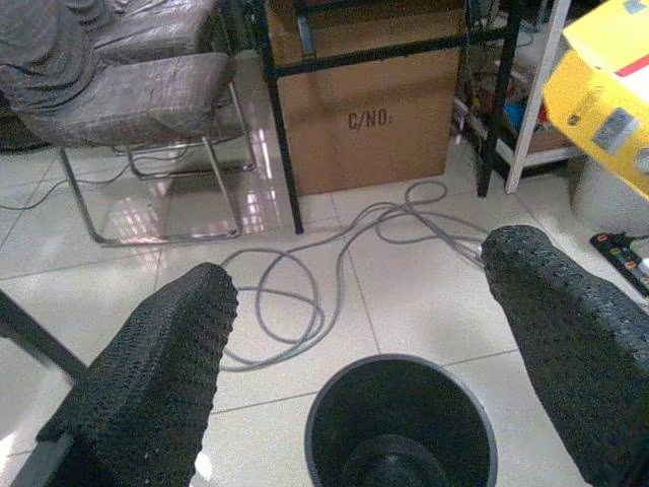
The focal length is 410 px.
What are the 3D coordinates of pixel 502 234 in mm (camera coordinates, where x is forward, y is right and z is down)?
(92, 39, -2)

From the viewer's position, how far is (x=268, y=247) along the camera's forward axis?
1.202 m

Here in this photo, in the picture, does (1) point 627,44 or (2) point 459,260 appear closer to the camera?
(1) point 627,44

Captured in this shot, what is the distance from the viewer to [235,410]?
87.3 centimetres

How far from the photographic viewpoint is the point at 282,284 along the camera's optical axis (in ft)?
3.604

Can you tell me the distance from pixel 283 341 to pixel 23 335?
0.566 metres

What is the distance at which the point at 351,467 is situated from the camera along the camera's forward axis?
76.3 centimetres

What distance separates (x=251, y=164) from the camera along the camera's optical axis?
1488 millimetres

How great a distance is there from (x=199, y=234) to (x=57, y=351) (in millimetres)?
737

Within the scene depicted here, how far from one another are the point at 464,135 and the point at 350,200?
0.546m

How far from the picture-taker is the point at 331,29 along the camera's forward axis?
1003 millimetres

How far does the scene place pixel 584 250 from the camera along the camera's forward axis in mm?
1093

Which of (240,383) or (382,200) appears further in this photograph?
(382,200)

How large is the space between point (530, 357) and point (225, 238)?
3.969 ft

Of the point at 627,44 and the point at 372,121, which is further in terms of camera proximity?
the point at 372,121

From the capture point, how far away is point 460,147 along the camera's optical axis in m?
1.473

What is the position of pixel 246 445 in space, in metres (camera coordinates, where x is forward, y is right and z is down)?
(0.821, -0.160, 0.403)

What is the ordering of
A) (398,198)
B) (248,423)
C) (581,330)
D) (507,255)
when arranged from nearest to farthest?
(581,330) → (507,255) → (248,423) → (398,198)

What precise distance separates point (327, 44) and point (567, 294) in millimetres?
1080

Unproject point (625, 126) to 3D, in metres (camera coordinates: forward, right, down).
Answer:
(0.205, 0.148, -0.058)

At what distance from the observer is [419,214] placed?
124.5cm

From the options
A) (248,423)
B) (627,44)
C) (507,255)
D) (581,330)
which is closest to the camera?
(581,330)

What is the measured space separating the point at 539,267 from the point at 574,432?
0.028m
